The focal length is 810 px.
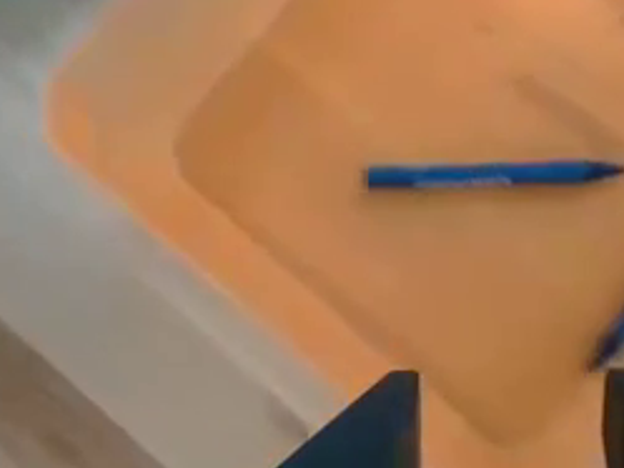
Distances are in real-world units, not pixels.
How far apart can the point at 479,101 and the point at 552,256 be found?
0.060 m

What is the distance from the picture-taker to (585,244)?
26.9cm

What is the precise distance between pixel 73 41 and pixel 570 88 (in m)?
0.180

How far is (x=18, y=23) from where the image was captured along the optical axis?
0.319 meters

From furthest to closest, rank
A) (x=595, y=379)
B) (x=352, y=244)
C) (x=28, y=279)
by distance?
(x=28, y=279) → (x=352, y=244) → (x=595, y=379)

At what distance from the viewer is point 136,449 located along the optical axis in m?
0.294

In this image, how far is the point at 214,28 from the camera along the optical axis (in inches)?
11.98

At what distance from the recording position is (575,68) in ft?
0.906

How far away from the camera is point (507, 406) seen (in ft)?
0.882

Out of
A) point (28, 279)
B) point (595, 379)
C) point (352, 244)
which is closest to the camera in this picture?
point (595, 379)

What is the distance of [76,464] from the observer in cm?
29.7

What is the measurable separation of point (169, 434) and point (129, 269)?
2.36 inches

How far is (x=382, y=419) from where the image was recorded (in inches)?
3.48

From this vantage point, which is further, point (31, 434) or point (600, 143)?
point (31, 434)

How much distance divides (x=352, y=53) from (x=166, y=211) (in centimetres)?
8.6

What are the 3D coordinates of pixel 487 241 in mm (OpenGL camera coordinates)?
(61, -3, -276)

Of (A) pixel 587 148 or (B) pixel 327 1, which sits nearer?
(A) pixel 587 148

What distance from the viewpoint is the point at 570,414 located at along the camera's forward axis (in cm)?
26.4

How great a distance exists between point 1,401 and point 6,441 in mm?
14

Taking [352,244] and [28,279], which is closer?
[352,244]

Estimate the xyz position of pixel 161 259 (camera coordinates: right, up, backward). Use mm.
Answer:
(-51, -9, -299)

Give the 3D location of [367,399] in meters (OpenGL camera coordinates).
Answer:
(0.007, -0.019, -0.095)

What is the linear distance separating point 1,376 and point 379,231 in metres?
0.144
